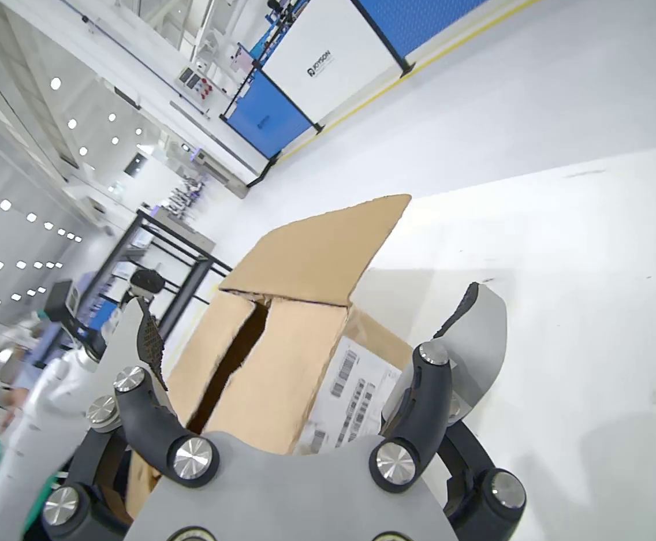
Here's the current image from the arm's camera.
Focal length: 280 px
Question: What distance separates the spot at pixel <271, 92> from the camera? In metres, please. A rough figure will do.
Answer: 3.5 metres

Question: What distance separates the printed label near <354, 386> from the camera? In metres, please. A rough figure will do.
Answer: 0.2 metres

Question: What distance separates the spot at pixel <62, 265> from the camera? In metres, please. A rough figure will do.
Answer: 4.7 metres

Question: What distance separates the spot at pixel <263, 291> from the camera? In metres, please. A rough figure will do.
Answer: 0.3 metres

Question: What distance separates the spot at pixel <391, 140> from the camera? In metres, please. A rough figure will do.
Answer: 2.2 metres

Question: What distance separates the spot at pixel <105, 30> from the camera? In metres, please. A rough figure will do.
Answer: 2.9 metres

